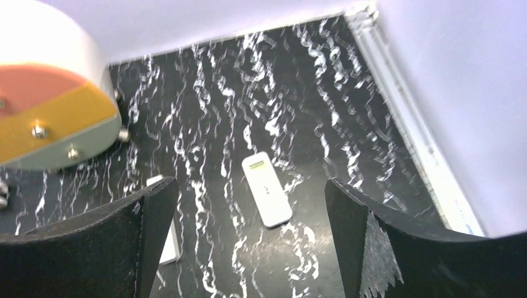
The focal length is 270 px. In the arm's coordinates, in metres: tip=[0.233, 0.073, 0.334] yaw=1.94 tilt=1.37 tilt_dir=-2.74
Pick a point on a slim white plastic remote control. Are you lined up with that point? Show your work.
Slim white plastic remote control: at (271, 201)
Spot straight below the gripper: (285, 256)
Gap right in the picture ≈ -0.018 m
Gap up in the picture ≈ 0.085 m
Picture right, in the arm's axes = (cos(yaw), sin(yaw)) = (cos(1.94), sin(1.94)) = (-0.361, 0.933)
Picture up, in the arm's axes = (-sin(yaw), cos(yaw)) = (-0.933, -0.361)
Move = gap right · picture right + gap up · picture up = -0.018 · (-0.361, 0.933) + 0.085 · (-0.933, -0.361) = (-0.073, -0.047) m
Target = tip + move = (0.233, 0.073) + (-0.073, -0.047) = (0.160, 0.026) m
Distance to move = √((-0.073)² + (-0.047)²) = 0.087 m
Lined up (within 0.02 m)? 0.087 ≥ 0.02, so no
